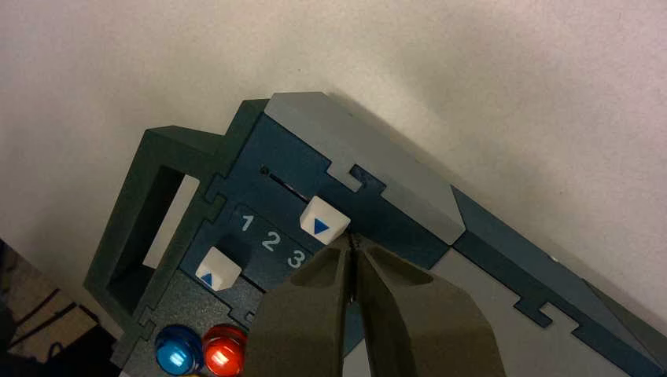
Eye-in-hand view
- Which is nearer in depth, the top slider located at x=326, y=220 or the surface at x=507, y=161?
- The top slider located at x=326, y=220
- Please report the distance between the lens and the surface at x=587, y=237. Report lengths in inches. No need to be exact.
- About 8 in
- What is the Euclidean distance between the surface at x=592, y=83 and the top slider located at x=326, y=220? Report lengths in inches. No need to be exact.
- About 7 in
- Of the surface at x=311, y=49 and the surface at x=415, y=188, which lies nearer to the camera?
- The surface at x=415, y=188
